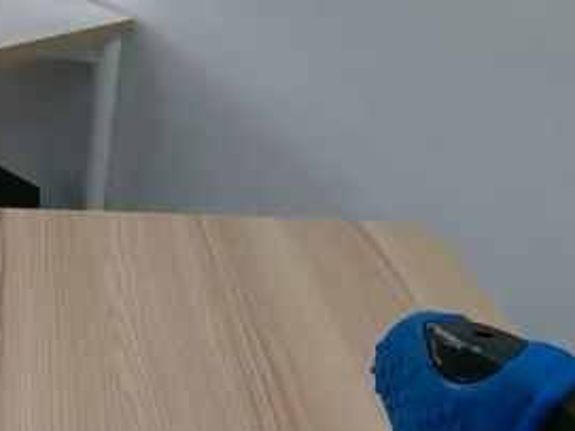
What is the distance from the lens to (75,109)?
140.7 centimetres

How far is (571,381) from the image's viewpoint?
0.093m

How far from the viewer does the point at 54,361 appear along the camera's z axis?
53.2 centimetres

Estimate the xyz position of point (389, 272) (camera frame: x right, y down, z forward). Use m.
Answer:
(0.083, 0.049, 0.721)

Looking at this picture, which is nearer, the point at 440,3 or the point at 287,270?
the point at 287,270

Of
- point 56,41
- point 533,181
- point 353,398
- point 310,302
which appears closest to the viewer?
point 353,398

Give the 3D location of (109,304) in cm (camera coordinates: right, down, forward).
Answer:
(-13.1, 6.5, 60.2)

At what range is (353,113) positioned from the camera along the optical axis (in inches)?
43.09

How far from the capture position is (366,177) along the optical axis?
1109 mm

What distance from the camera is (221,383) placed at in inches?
21.60

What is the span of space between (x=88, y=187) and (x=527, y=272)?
0.761 metres

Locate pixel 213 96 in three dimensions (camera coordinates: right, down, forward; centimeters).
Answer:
(-11.1, -17.1, 123.3)

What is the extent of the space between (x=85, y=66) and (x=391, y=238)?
767 mm

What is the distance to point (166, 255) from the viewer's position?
2.215ft

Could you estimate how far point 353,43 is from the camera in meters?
1.066

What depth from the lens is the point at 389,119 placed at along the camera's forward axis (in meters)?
1.063

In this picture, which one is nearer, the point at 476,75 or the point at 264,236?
the point at 264,236

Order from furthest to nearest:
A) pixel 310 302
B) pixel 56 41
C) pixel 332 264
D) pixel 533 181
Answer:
pixel 56 41 > pixel 533 181 > pixel 332 264 > pixel 310 302

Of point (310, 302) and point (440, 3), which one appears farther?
point (440, 3)

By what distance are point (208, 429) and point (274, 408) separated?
2.03 inches

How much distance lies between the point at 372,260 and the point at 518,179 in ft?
1.045

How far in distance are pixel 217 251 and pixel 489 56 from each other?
16.98 inches

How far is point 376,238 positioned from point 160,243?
0.200 meters
